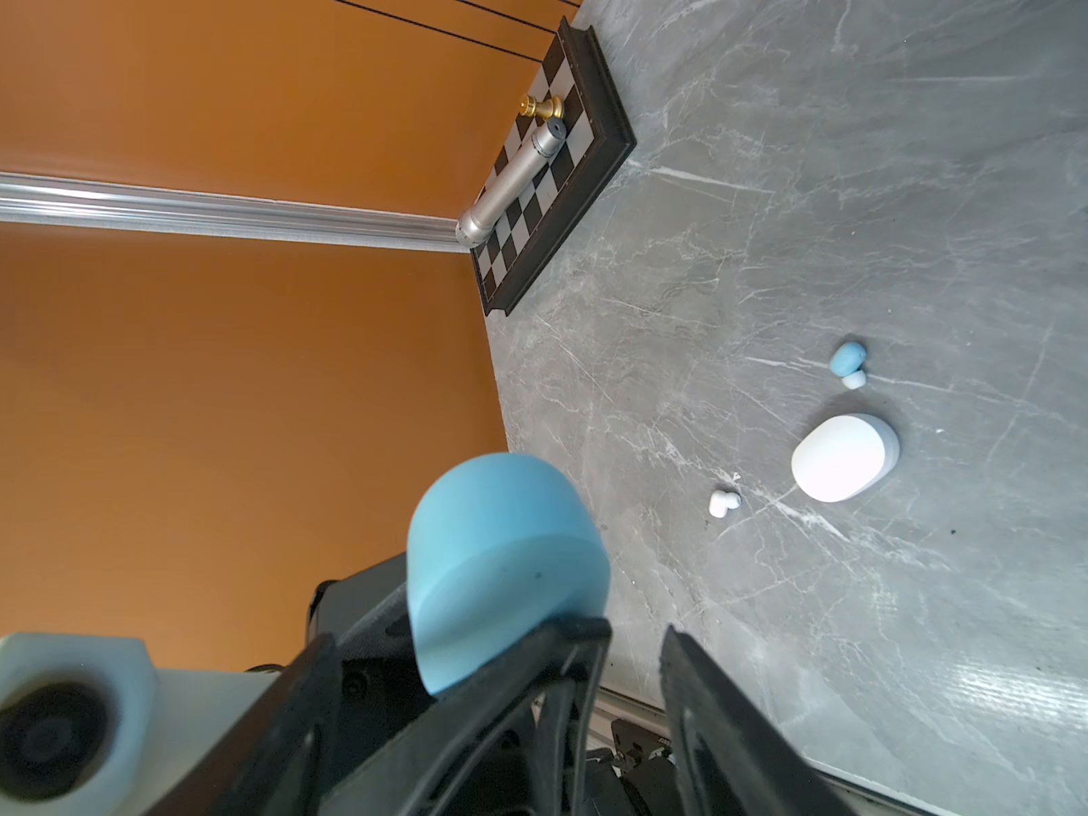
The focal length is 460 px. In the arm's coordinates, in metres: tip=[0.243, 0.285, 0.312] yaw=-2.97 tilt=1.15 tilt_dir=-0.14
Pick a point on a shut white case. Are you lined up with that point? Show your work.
Shut white case: at (844, 458)
Spot straight below the gripper: (504, 659)
Offset right in the picture ≈ -0.080 m (measured in the arm's xy plane; from this camera angle, the point appears right of the landing spot)
Offset up in the picture ≈ -0.016 m (measured in the arm's xy plane; from this camera angle, the point appears above the landing spot)
Picture right, in the arm's axes = (cos(yaw), sin(yaw)) = (cos(-2.97), sin(-2.97)) = (-0.985, -0.171)
Picture up, in the arm's axes = (-sin(yaw), cos(yaw)) = (0.171, -0.985)
Move = offset right * picture right + offset up * picture up = -0.080 * (-0.985, -0.171) + (-0.016) * (0.171, -0.985) = (0.076, 0.029) m
Target = tip + move = (0.243, 0.285) + (0.076, 0.029) = (0.319, 0.314) m
Distance to move = sqrt(0.076^2 + 0.029^2) = 0.081 m
Lined up (within 0.02 m)? 0.081 >= 0.02, so no
